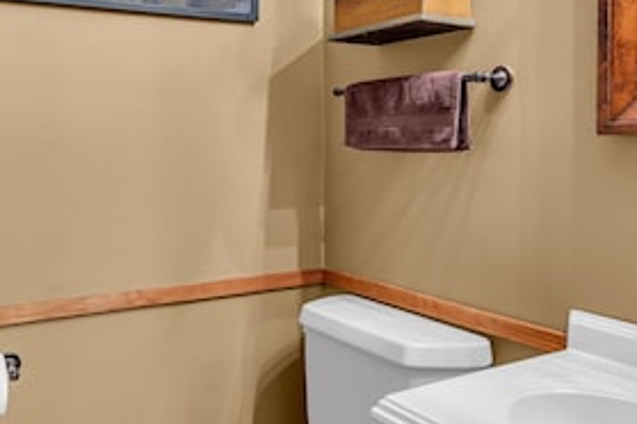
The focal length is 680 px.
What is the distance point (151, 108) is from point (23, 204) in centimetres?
38

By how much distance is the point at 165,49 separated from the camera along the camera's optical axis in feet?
5.43

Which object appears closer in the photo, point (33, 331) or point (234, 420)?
point (33, 331)

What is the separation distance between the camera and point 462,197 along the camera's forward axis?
1565mm

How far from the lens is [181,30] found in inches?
65.9

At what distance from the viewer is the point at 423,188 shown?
1.66 metres

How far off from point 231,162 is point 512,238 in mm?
743

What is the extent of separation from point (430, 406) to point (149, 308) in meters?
0.88

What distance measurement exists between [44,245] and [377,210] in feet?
2.75

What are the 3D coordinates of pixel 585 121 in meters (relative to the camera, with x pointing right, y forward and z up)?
(0.50, 1.31, 0.18)

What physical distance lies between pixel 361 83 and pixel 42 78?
2.52 feet

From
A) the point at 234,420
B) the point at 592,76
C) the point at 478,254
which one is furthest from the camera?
the point at 234,420

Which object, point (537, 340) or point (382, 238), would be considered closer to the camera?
point (537, 340)

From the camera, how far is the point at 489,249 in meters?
1.51

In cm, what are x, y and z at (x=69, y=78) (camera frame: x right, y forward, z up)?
(-59, 152, 32)

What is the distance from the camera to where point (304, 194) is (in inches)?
77.1

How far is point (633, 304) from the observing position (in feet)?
4.17

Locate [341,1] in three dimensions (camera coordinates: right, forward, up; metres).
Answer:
(0.05, 1.64, 0.53)

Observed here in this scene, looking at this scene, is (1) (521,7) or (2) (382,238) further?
(2) (382,238)

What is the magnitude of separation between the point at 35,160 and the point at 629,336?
1.25 meters

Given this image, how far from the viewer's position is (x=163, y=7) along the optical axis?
1625mm

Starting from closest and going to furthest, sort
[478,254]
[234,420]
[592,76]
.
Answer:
[592,76] < [478,254] < [234,420]

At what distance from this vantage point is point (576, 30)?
131 cm
